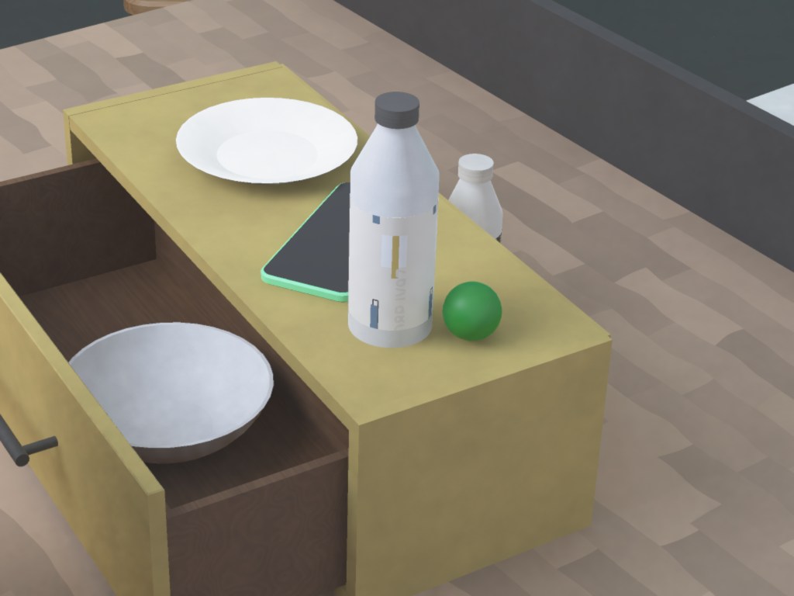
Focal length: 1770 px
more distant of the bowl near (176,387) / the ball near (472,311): The bowl
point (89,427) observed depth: 4.0 feet
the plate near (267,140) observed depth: 5.0 feet
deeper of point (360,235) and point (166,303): Point (166,303)
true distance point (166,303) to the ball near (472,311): 1.4 feet
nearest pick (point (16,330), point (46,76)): Point (16,330)
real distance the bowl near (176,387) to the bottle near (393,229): 1.1 feet
